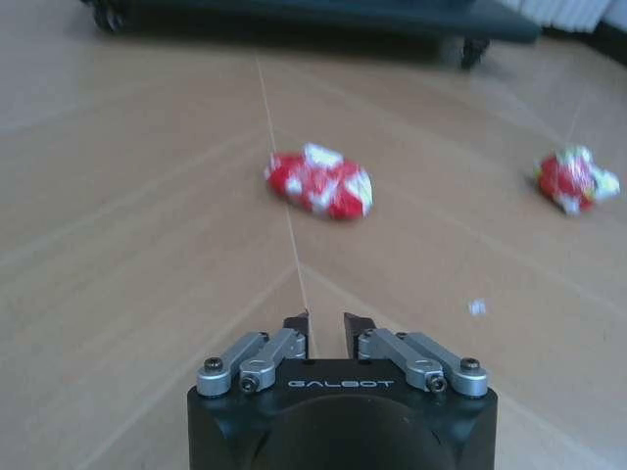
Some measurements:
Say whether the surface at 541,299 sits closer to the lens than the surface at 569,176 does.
yes
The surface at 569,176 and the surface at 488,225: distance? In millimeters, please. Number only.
105
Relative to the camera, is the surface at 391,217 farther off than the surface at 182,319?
yes
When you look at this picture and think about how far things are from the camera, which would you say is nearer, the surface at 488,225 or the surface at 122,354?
surface at 122,354
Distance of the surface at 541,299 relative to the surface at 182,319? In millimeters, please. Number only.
274
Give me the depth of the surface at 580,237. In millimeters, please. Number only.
375
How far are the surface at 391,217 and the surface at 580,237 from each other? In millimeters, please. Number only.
197
